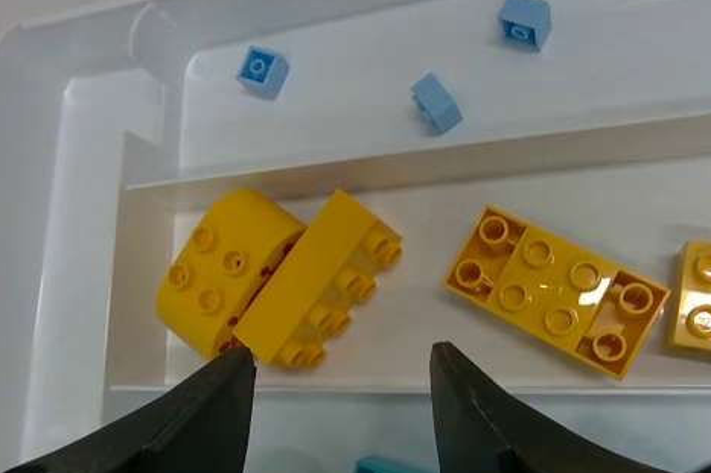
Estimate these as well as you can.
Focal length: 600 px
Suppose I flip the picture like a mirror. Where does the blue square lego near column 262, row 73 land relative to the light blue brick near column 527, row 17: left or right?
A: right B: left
A: right
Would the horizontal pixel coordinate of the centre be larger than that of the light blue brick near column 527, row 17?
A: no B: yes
A: no
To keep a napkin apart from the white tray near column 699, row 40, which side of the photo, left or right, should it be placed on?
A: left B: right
A: left
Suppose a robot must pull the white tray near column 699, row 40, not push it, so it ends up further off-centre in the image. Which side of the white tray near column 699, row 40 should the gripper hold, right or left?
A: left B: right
B: right
